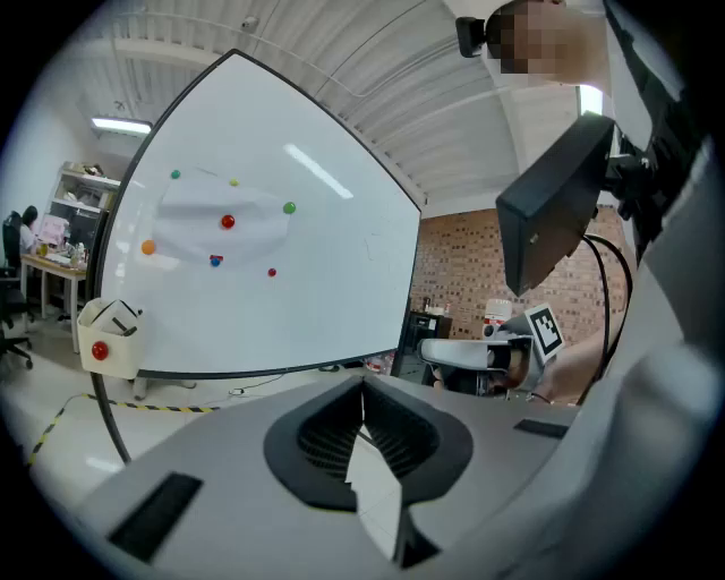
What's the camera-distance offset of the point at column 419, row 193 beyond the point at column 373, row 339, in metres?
about 1.70 m

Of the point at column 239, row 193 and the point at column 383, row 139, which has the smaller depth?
the point at column 239, row 193

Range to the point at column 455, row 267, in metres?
about 2.06 m

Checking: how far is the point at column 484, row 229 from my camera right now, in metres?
about 1.83 m

